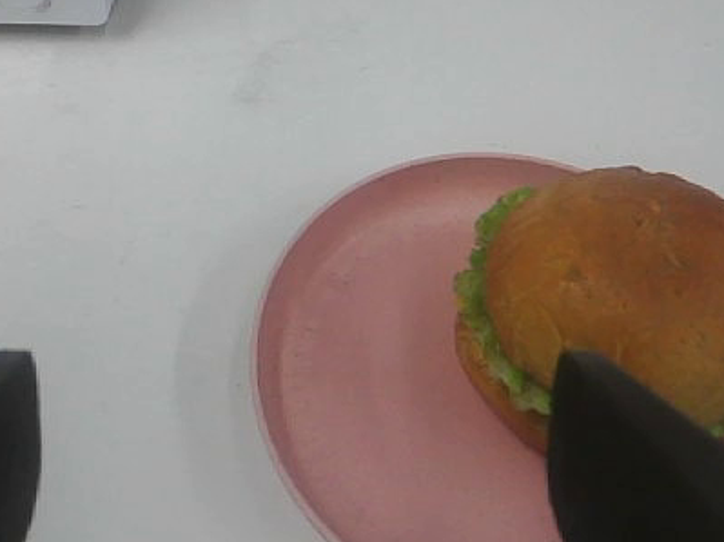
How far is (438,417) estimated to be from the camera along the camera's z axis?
15.24 inches

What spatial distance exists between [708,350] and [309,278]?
0.572 ft

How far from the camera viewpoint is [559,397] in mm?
122

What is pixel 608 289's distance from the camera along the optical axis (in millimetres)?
316

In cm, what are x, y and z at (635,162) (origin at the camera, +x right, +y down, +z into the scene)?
(14.1, -5.7, 47.8)

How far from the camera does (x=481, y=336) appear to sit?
35.4cm

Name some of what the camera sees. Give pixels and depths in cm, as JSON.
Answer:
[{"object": "burger", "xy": [625, 294], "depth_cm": 31.5}, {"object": "round pink plate", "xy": [352, 377], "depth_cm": 39.6}]

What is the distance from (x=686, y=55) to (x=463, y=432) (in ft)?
0.921

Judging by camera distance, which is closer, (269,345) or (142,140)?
(269,345)

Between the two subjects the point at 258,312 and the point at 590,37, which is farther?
the point at 590,37

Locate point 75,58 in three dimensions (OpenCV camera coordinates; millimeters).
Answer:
(-166, -122, 506)

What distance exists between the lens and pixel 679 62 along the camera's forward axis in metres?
0.527

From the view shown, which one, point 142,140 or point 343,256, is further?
point 142,140

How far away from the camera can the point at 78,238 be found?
0.432 m

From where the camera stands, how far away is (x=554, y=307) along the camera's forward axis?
323 millimetres

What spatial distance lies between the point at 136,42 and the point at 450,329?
0.256m

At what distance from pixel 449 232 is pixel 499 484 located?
125mm

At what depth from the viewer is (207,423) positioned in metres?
0.381
